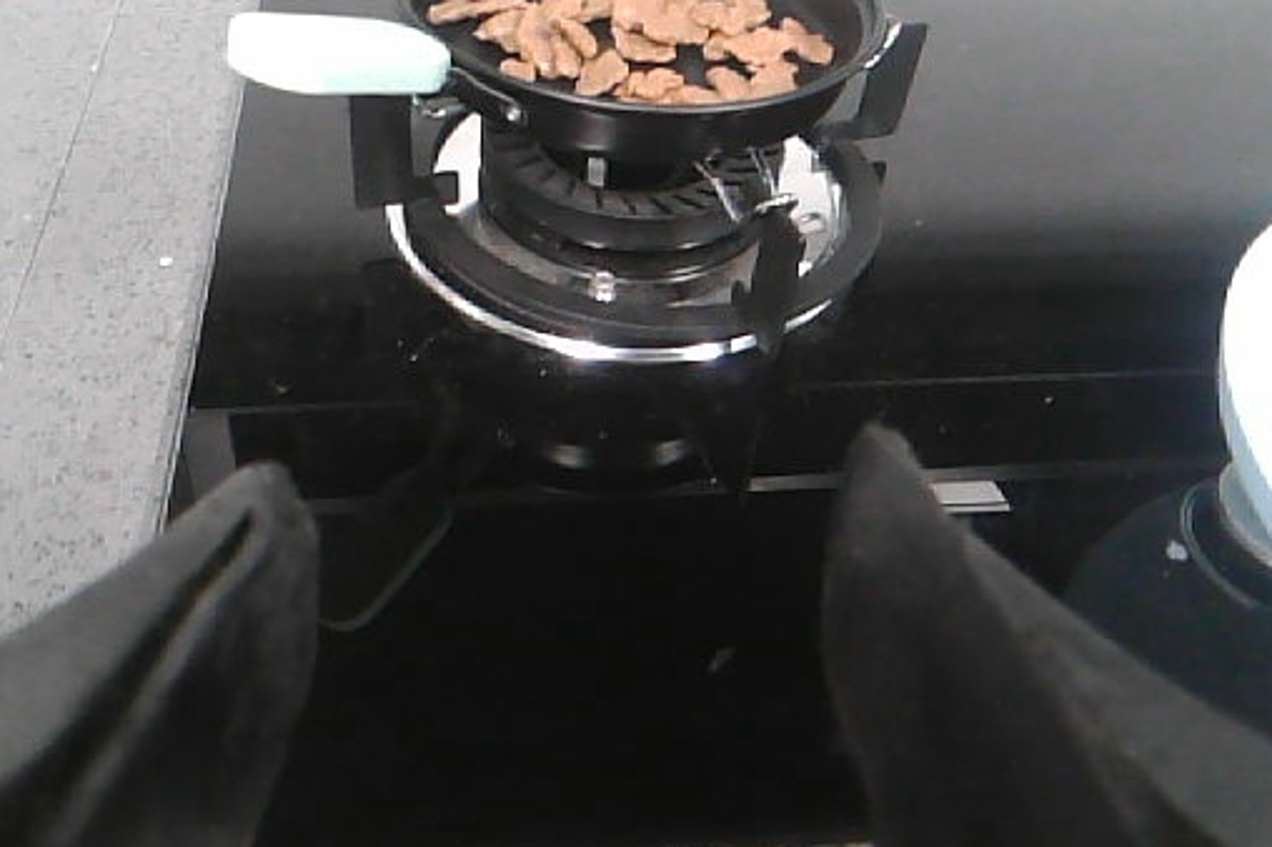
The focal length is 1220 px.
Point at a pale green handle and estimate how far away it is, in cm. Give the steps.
Location: (314, 56)
Edge pixels: (227, 50), (450, 61)
Span in pixels = √((450 − 227)² + (61 − 50)²) = 223 px
Real span ≈ 6.0 cm
Depth = focal length × real span ÷ span in pixels = 1220 × 6.0 ÷ 223 = 32.8 cm
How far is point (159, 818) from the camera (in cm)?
8.3
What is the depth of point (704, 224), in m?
0.411
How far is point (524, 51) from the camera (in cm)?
40.8
